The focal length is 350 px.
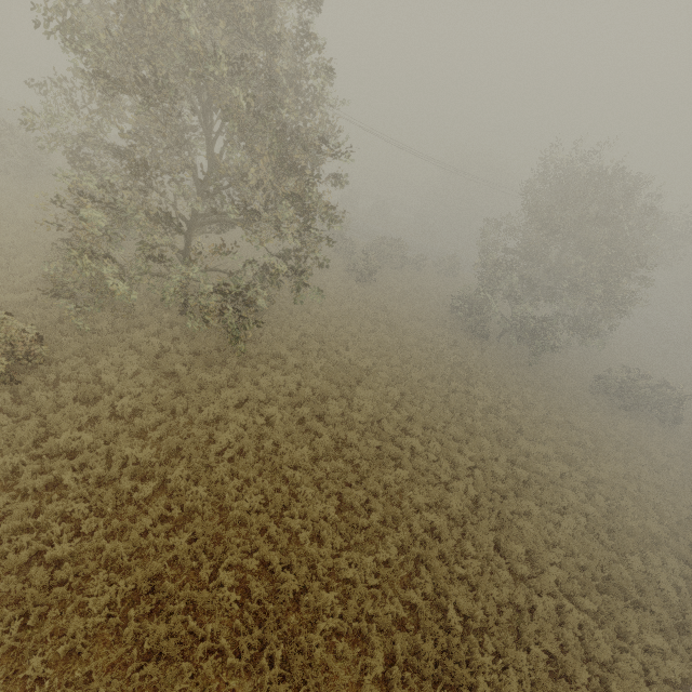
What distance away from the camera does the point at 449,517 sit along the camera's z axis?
43.4 feet

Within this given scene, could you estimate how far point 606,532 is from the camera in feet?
51.5

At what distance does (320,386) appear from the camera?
645 inches

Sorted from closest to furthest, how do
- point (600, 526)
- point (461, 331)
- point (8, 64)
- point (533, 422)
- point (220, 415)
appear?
point (220, 415) → point (600, 526) → point (533, 422) → point (461, 331) → point (8, 64)

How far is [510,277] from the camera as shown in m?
26.4

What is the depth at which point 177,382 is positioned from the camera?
1384 centimetres

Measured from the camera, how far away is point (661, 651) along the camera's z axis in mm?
11445

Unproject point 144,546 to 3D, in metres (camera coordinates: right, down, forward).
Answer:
(-5.14, 5.11, 8.81)

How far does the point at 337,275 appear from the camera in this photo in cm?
2822

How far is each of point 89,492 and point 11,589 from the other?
2483mm

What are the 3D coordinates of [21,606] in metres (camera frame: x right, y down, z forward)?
(-6.87, 5.50, 7.32)

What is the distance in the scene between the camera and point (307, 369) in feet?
55.4

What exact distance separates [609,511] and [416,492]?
11.1 metres

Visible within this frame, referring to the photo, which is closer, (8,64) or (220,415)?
(220,415)

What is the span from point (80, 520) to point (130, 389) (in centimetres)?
453

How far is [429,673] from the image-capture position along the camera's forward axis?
8633 millimetres

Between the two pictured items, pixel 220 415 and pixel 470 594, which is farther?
pixel 220 415

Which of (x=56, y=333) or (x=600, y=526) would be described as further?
(x=600, y=526)

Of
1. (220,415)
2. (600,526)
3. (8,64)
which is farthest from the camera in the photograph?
(8,64)

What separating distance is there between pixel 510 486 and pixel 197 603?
520 inches

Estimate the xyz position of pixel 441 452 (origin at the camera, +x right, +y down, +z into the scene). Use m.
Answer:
(4.28, 4.76, 15.47)
